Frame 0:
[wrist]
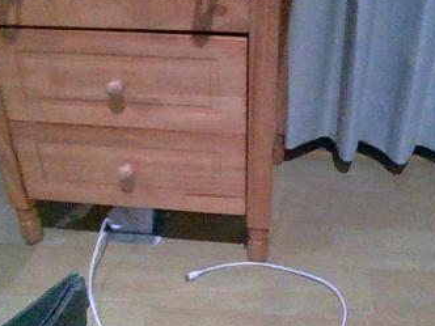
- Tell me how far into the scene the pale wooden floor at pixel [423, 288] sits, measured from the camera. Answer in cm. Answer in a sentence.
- It's 87.6cm away.
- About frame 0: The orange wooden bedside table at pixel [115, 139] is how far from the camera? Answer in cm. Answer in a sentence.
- That's 82.1cm.
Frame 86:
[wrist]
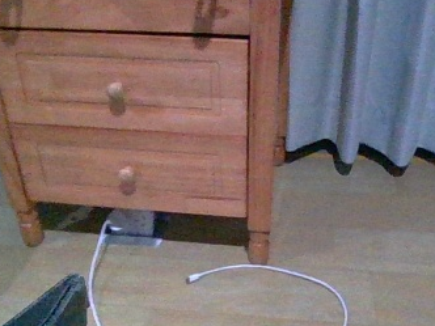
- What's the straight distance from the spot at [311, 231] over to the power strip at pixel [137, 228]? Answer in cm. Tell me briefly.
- 33.3cm or so.
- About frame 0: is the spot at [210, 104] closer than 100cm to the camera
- yes
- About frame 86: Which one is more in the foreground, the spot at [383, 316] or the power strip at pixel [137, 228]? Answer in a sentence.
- The spot at [383, 316] is nearer.
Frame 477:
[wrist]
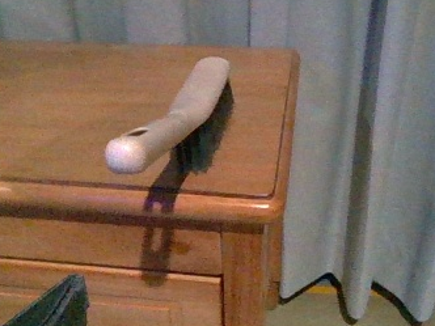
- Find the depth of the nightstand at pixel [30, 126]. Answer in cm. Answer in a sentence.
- The nightstand at pixel [30, 126] sits about 54.8cm away.
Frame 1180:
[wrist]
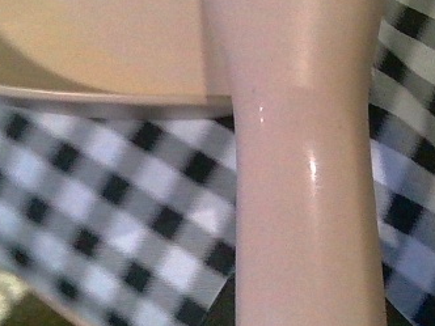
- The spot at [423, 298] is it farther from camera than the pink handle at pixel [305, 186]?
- yes
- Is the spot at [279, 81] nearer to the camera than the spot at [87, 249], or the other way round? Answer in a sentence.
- Pretty sure it's the spot at [279, 81].
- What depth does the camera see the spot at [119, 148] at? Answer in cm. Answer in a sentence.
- That's 18.5cm.
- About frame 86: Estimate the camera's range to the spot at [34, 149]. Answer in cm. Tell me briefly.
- Estimated at 85.4cm.
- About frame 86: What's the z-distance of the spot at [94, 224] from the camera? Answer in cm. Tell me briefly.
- 101.7cm or so.
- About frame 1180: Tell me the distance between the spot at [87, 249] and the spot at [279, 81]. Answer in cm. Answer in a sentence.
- It's about 11.7cm.
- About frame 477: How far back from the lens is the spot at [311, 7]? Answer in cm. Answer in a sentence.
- The spot at [311, 7] sits about 74.0cm away.
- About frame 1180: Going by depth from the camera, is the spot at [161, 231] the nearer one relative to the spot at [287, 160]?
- no
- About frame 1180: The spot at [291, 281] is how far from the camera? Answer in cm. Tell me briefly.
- Around 7.4cm.
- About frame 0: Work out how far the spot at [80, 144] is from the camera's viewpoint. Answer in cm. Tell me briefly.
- Approximately 83.8cm.
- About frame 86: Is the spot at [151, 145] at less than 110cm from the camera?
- yes
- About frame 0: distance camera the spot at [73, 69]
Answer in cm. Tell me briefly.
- About 77.4cm.
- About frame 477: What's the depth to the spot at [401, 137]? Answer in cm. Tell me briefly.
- Approximately 83.4cm.
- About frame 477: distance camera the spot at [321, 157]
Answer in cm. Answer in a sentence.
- It's roughly 87.9cm from the lens.
